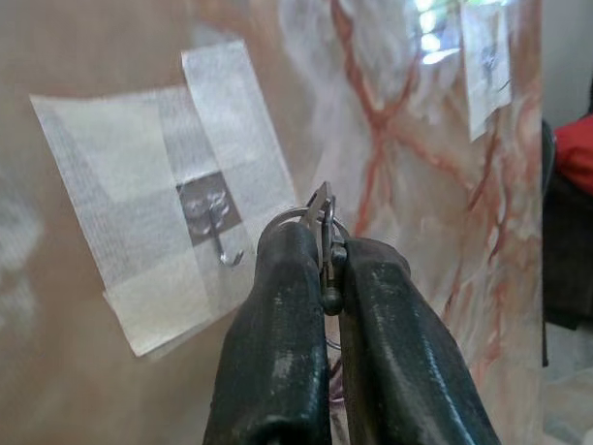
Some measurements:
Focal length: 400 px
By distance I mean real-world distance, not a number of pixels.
Based on this photo, what's the distance between the spot at pixel <533, 33> and the spot at pixel <478, 184>? Use a full sentence. Answer: A straight line from the spot at pixel <533, 33> to the spot at pixel <478, 184> would be 18.5 centimeters long.
Based on this photo, what's the distance between the spot at pixel <358, 217> and the spot at pixel <202, 116>? Use a full sentence. Answer: A straight line from the spot at pixel <358, 217> to the spot at pixel <202, 116> would be 10.7 centimeters long.
Based on this photo, what's the distance between the spot at pixel <290, 225> and the spot at pixel <531, 280>? Use a full sentence. Answer: A straight line from the spot at pixel <290, 225> to the spot at pixel <531, 280> would be 49.9 centimeters long.
Is it the spot at pixel <533, 33> or the spot at pixel <290, 225> that's closer to the camera? Use a full sentence. Answer: When the spot at pixel <533, 33> and the spot at pixel <290, 225> are compared by distance to the camera, the closer is the spot at pixel <290, 225>.
Where along the depth axis is the spot at pixel <478, 184>, counting from the camera? Use a full sentence. Answer: In this image, the depth of the spot at pixel <478, 184> is roughly 33.3 centimeters.
What's the depth of the spot at pixel <358, 217> in this frame? Use a full sentence. Answer: The photo places the spot at pixel <358, 217> at a depth of 21.6 centimeters.
Find the distance between the spot at pixel <202, 116> and the camera. Use a full sentence. Answer: The range from the camera to the spot at pixel <202, 116> is 14.2 centimeters.
Now determine: the spot at pixel <531, 280> or the spot at pixel <392, 281>, which is farther from the camera? Use a full sentence. Answer: When the spot at pixel <531, 280> and the spot at pixel <392, 281> are compared by camera distance, the farther is the spot at pixel <531, 280>.
